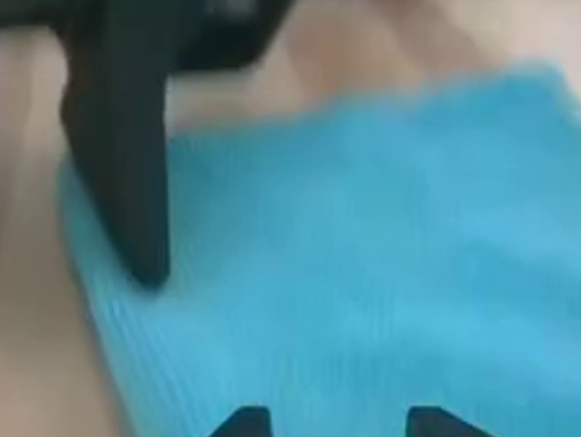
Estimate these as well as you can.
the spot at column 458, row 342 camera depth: 6.8 in.
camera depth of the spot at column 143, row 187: 7.2 in.
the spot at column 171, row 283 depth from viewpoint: 7.3 in.
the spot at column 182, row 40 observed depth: 7.9 in.
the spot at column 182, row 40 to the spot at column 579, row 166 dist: 4.6 in.
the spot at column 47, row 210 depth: 8.5 in.
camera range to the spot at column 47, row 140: 9.9 in.
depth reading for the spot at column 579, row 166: 9.4 in.
